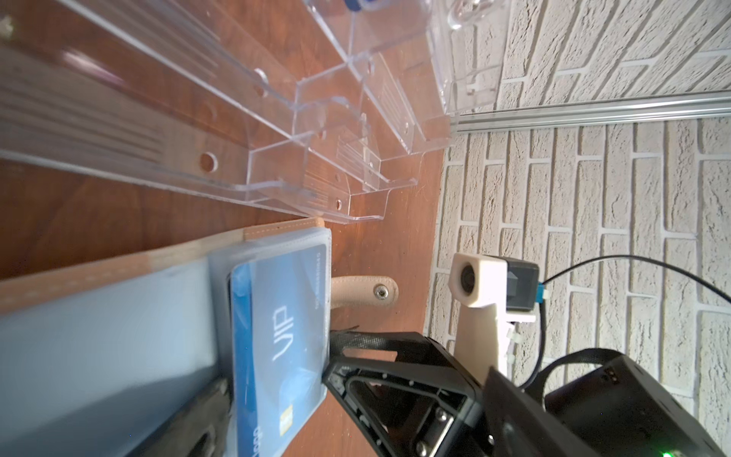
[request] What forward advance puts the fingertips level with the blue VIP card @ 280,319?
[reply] 1.7 cm
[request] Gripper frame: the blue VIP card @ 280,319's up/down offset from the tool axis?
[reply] 1.2 cm up
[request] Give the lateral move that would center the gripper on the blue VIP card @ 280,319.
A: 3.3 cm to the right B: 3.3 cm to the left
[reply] B
